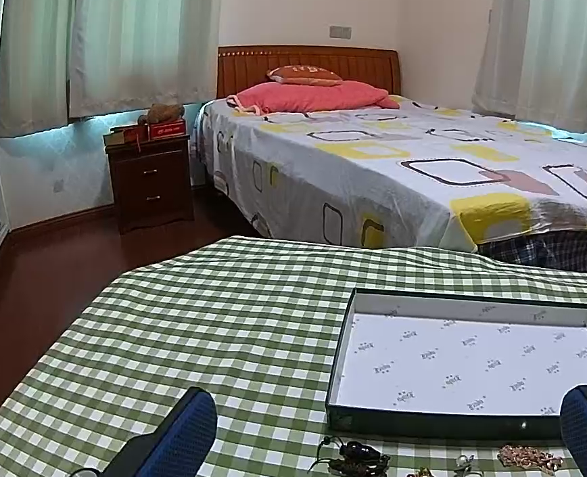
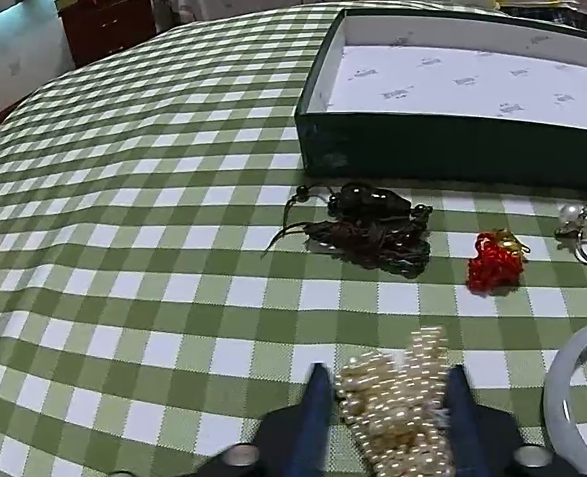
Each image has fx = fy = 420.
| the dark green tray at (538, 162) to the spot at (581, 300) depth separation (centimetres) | 3.9 |
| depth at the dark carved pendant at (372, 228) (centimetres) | 16.1 |
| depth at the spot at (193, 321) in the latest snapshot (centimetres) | 15.3 |
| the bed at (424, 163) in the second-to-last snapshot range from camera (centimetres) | 100.3 |
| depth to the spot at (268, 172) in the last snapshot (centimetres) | 21.4 |
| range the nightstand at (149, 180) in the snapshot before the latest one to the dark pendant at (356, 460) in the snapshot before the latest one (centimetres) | 208.9 |
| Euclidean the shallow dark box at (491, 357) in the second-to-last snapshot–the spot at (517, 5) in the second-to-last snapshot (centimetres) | 217.2 |
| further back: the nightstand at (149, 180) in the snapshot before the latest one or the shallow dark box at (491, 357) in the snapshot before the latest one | nightstand |
